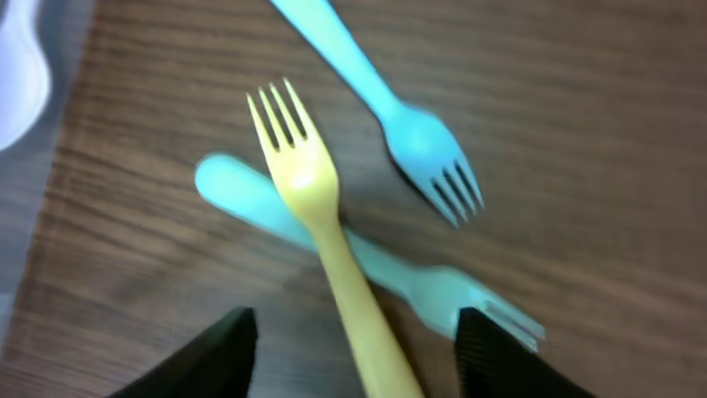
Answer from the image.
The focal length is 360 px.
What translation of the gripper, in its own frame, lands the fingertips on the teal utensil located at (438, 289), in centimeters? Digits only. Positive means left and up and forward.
-4, -3, 5
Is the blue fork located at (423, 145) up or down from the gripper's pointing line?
up
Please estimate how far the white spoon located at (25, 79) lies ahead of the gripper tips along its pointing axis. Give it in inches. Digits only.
4
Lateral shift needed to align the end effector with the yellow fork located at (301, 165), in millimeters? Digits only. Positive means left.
20
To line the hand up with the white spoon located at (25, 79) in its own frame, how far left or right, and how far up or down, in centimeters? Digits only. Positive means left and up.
15, 5
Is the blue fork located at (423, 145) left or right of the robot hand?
right
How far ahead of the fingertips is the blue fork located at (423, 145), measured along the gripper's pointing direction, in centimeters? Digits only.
7
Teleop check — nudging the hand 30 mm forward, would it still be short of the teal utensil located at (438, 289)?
Yes
